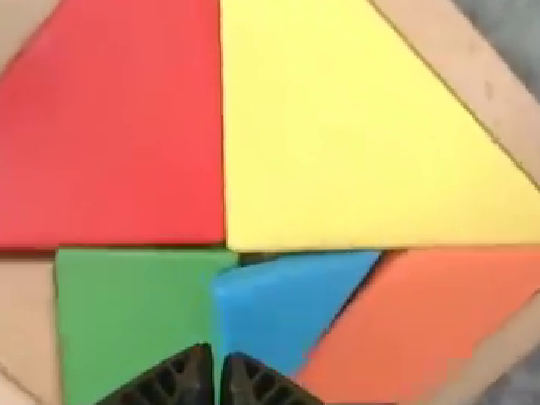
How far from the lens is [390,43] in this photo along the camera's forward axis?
123 mm

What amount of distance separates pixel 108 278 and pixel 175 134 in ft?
0.10

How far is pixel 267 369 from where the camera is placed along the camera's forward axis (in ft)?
0.38

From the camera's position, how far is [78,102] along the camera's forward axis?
0.406 feet

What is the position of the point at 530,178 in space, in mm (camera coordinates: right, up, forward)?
(49, 4, 131)

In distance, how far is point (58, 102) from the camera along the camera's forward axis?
0.12m

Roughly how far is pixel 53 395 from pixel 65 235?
0.118 feet

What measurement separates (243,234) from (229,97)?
0.03 metres

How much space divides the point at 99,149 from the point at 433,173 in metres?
0.06

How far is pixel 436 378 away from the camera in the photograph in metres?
0.14

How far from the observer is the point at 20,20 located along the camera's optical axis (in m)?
0.12

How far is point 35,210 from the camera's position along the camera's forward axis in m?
0.13

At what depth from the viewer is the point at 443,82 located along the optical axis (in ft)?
0.41

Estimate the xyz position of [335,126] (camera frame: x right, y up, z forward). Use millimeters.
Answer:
(12, 14, 126)

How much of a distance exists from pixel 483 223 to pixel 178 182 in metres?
0.06

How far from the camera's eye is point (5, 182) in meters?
0.13

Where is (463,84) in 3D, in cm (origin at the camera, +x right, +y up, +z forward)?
(3.5, 2.1, 12.6)
